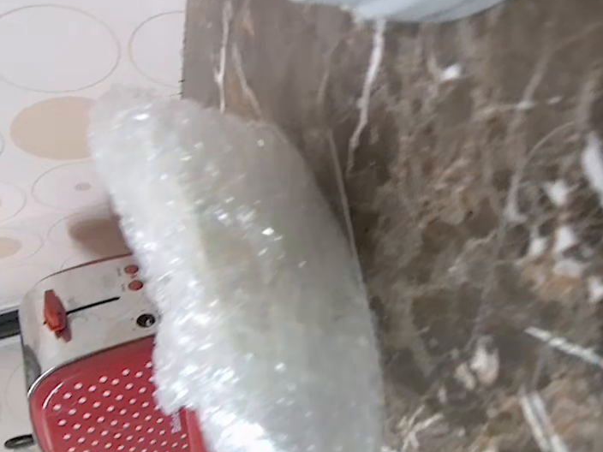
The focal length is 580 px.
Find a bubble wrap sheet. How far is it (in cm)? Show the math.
Pixel: (266, 345)
Edges: (156, 345), (365, 292)
Size in the image = √((365 - 156)² + (345 - 292)²) = 216 px
Actual size ≈ 8.1 cm
Depth = focal length · actual size / size in the image = 580 · 8.1 / 216 = 21.8 cm
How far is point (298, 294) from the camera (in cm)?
21.0
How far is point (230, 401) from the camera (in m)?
0.192
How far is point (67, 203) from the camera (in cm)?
70.0
